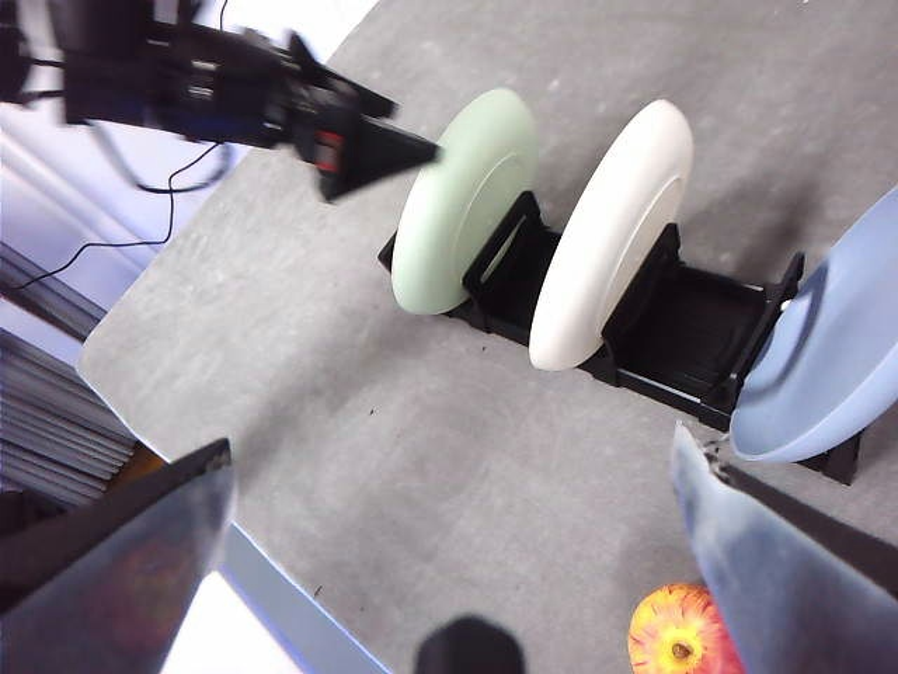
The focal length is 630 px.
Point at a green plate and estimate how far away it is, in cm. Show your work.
Location: (465, 204)
Edges: (401, 307), (521, 101)
Span in the image = sqrt((521 - 401)^2 + (307 - 101)^2) = 238 px
Real span ≈ 18.5 cm
Distance = focal length * real span / span in the image = 630 * 18.5 / 238 = 49.0 cm
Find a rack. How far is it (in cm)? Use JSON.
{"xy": [672, 339], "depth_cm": 50.1}
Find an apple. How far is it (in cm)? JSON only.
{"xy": [678, 632], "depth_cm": 5.4}
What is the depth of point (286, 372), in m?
0.665
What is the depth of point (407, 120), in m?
0.815
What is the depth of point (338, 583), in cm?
5.8
